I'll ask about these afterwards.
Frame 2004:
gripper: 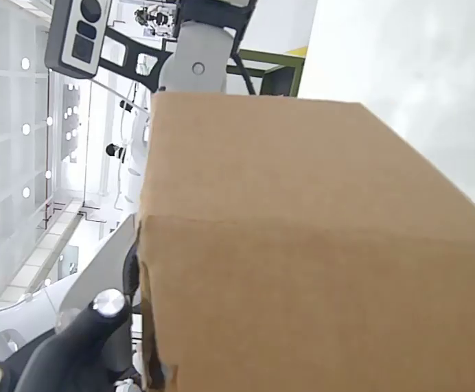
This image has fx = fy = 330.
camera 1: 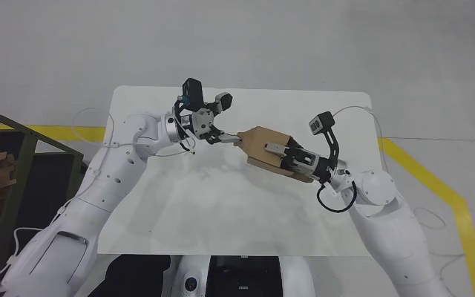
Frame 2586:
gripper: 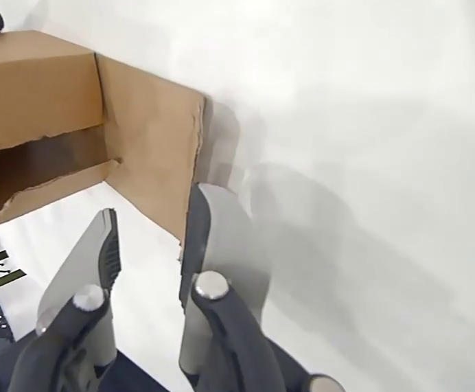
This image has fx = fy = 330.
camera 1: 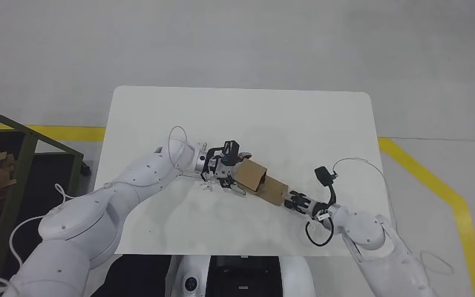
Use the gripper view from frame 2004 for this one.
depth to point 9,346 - 0.39 metres
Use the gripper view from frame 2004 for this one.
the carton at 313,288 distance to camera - 0.06 metres
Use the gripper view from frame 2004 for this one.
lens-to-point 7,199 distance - 5.69 metres
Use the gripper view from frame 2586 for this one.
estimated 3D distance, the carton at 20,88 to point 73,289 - 0.11 metres
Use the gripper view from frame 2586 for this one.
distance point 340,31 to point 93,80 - 0.13 metres
